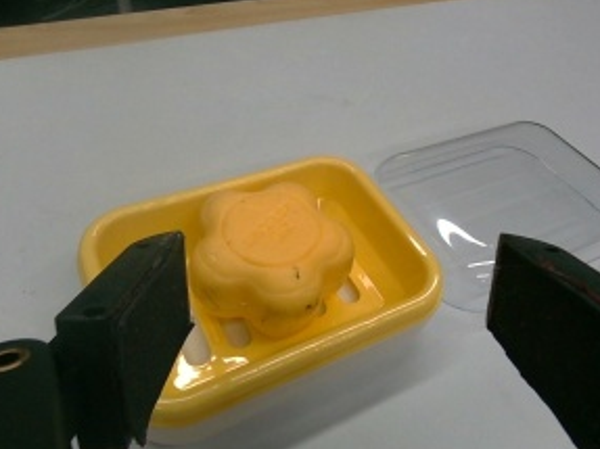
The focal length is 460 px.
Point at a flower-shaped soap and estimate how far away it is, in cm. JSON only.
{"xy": [270, 260], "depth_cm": 16.4}
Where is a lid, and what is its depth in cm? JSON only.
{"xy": [498, 180], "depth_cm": 27.6}
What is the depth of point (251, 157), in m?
0.267
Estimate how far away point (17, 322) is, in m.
0.188
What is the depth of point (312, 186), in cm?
22.0
